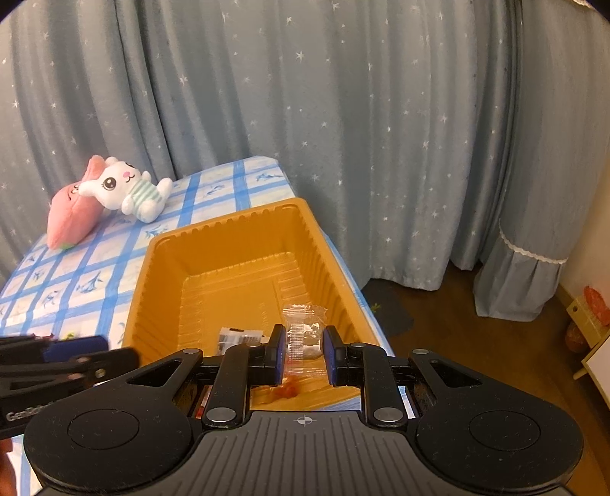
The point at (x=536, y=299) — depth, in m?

0.931

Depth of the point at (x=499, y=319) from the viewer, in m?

1.075

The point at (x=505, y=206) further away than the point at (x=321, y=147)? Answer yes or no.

Yes.

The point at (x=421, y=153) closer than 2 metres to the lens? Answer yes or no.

Yes.

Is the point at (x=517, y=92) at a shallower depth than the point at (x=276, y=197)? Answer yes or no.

No.

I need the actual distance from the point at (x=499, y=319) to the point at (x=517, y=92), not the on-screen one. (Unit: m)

0.972

